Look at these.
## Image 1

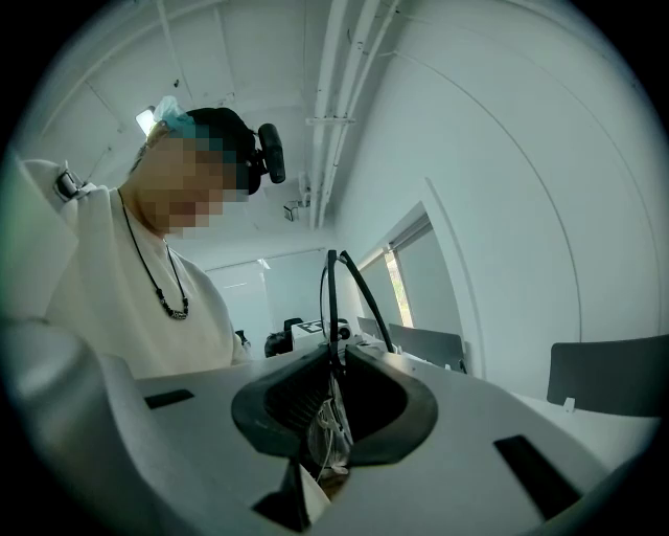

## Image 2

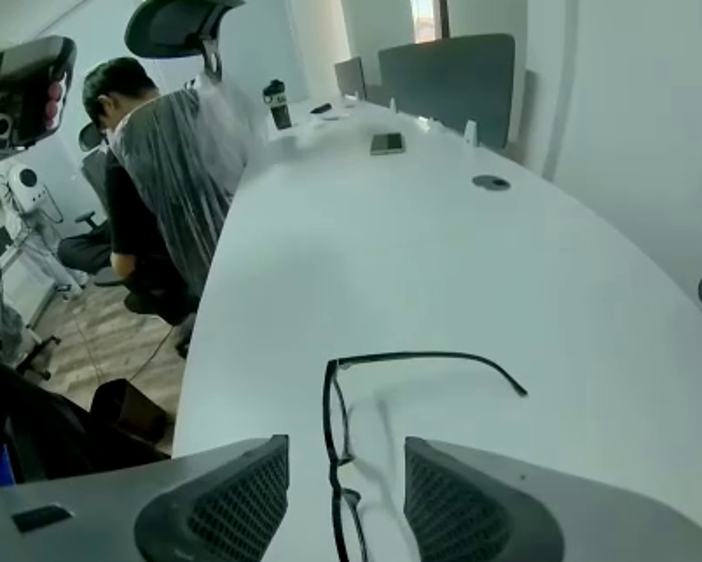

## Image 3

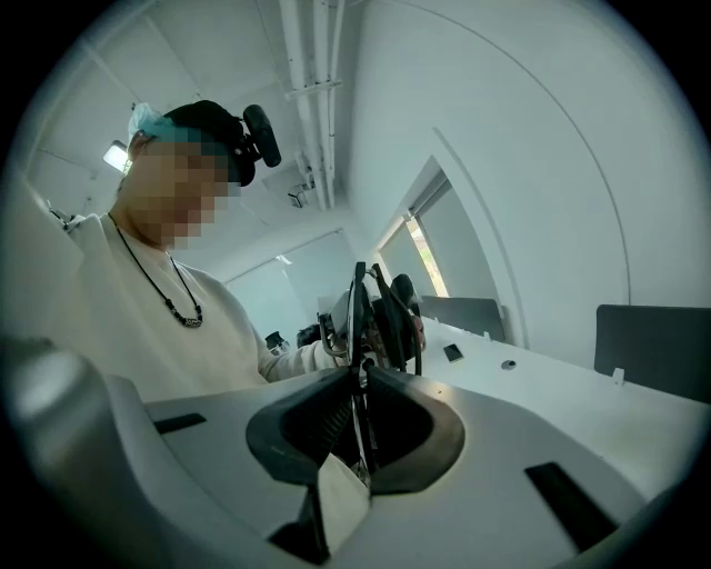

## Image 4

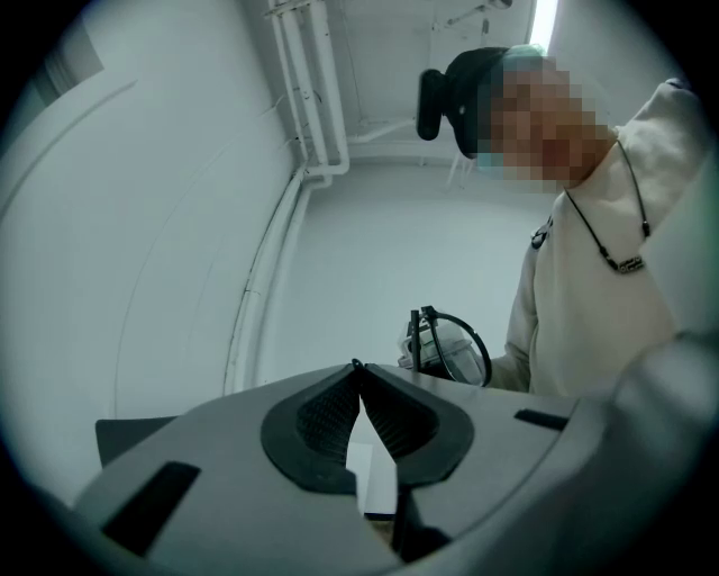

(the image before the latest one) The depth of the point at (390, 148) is 3 feet.
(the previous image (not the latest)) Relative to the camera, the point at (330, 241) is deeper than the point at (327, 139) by 4 feet.
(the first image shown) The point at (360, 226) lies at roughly 6 feet from the camera.
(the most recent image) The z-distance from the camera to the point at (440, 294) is 4 feet.
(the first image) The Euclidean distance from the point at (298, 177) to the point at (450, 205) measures 8 feet.
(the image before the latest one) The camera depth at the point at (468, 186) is 2 feet.
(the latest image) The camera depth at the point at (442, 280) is 4 feet.
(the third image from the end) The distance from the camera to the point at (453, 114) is 2 feet.
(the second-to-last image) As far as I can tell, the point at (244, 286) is 8 feet from the camera.
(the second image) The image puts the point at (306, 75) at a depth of 6 feet.
